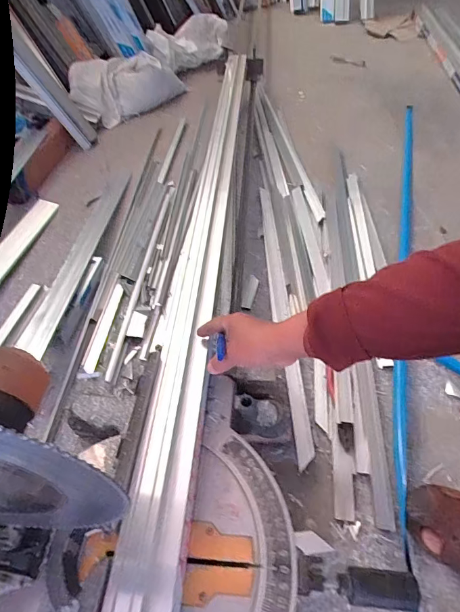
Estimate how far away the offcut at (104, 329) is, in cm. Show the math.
Edge pixels: (120, 283), (86, 373)
True size ≈ 20.3 cm
Apparent size = √((120 − 86)² + (373 − 283)²) = 96 px
Focal length ≈ 390 px
Depth = focal length × true size ÷ apparent size = 390 × 20.3 ÷ 96 = 82.5 cm
